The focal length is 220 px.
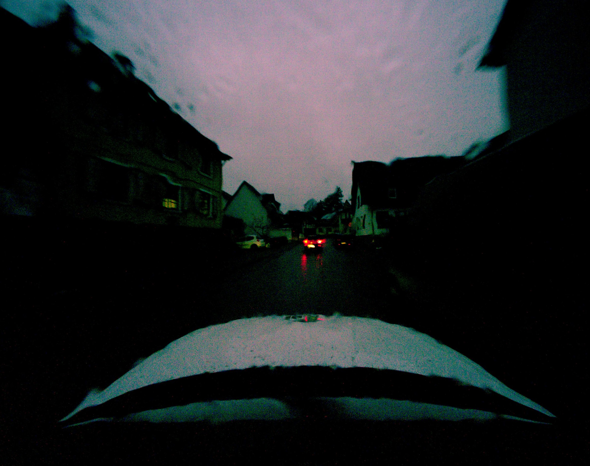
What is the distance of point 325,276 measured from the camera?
7.89 metres

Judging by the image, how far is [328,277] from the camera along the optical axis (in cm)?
773

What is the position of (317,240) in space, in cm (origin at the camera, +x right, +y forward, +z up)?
(153, 1885, -74)

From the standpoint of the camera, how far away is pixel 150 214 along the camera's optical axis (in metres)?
10.7

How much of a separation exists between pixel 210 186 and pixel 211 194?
1.83 ft

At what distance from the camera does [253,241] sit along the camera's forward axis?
2102cm

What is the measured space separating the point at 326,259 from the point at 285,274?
5.12m

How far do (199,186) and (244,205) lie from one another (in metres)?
20.0

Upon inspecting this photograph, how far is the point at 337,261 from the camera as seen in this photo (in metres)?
12.5

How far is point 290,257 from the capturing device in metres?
13.7

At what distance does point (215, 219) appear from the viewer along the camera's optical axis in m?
16.2

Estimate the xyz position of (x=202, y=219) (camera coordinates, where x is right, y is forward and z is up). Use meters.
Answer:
(-6.46, 14.74, 0.80)

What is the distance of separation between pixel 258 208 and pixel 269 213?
5.99 ft

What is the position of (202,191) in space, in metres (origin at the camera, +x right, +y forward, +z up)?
(-6.49, 14.83, 2.64)

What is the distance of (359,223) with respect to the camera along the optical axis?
2925 cm

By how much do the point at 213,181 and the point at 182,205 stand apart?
13.0ft

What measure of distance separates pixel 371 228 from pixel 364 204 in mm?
3552

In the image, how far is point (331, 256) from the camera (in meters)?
14.8
